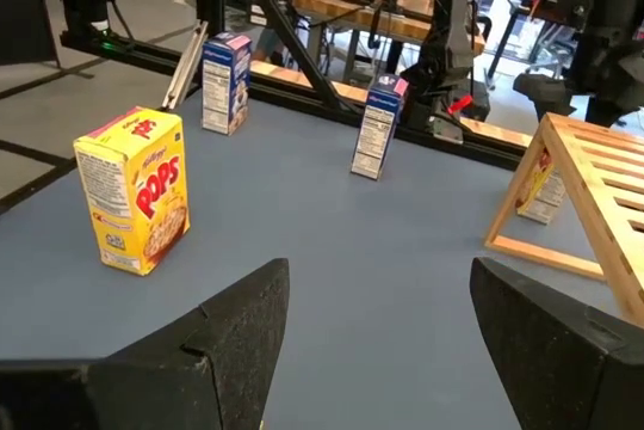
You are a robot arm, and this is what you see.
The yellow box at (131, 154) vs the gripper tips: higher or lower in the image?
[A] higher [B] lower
A
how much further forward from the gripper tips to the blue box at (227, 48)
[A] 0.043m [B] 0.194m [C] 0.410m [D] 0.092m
C
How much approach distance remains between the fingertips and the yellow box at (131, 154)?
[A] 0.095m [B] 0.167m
B
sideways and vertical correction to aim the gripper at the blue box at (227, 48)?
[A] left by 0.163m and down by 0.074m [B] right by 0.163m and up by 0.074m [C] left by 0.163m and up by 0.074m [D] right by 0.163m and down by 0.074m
C
